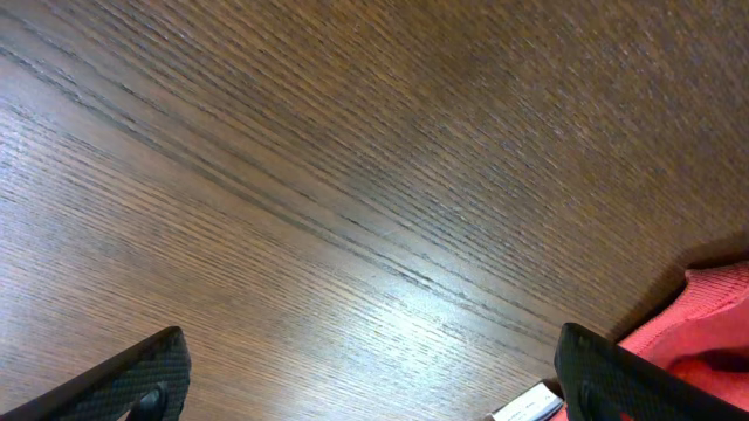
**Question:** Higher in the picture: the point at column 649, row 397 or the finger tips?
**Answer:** The finger tips

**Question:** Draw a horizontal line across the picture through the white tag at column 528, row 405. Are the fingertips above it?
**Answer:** Yes

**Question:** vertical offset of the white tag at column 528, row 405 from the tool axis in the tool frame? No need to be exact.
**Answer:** Down: 11 cm

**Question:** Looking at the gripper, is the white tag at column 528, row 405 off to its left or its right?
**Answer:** Right

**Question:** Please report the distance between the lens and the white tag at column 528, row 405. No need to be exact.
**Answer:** 20 cm

